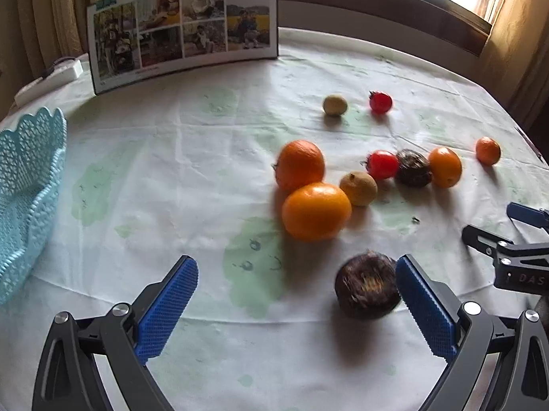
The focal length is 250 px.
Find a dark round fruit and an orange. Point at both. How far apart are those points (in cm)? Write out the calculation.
Dark round fruit: at (367, 292), depth ≈ 11.7 cm
Orange: at (316, 211), depth ≈ 13.8 cm
Difference in the image plane ≈ 4.9 cm
Depth difference = 13.8 - 11.7 = 2.1 cm
Total distance = √(difference in the image plane² + depth difference²) = √(4.9² + 2.1²) = 5.3 cm
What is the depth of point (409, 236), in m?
0.173
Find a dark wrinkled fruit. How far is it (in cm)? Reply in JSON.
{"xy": [413, 173], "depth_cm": 19.7}
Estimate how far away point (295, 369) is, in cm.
10.7
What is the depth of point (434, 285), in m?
0.080
